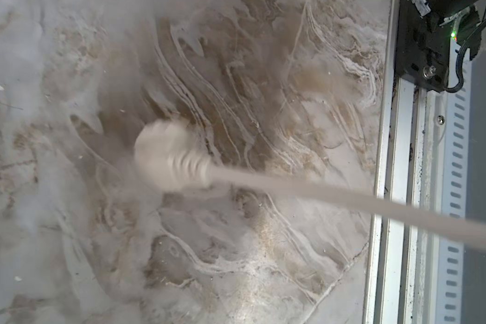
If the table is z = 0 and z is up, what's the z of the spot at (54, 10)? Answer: about 0.0 in
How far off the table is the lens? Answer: about 9.1 in
